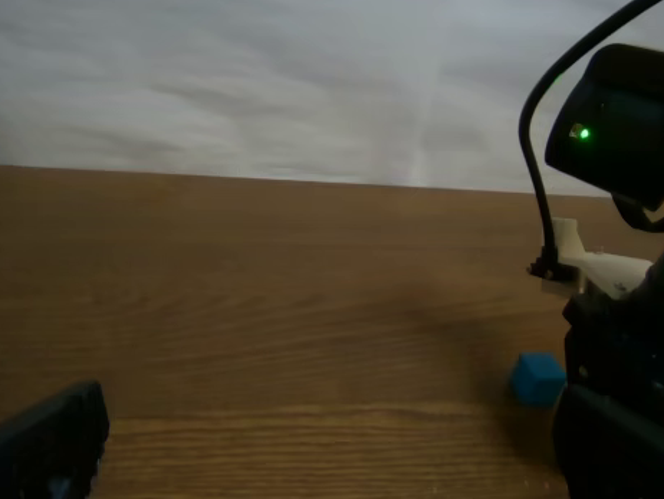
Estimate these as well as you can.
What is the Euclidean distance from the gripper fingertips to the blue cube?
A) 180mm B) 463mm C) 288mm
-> C)
